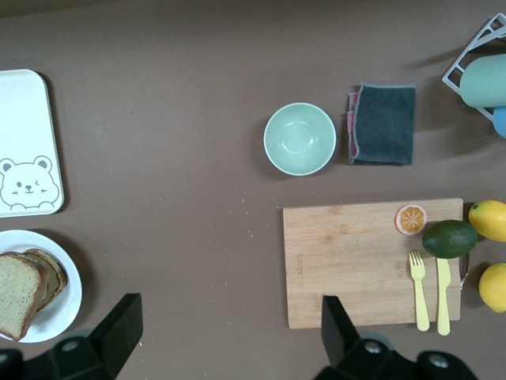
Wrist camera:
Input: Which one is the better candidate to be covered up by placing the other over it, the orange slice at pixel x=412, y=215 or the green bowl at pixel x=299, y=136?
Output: the orange slice
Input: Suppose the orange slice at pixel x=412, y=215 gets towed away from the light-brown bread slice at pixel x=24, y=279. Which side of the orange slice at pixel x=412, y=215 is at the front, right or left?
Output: right
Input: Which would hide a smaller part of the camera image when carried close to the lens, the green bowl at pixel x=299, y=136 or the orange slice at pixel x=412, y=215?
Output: the orange slice
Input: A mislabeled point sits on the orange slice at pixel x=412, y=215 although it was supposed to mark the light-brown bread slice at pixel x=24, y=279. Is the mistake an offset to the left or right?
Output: right
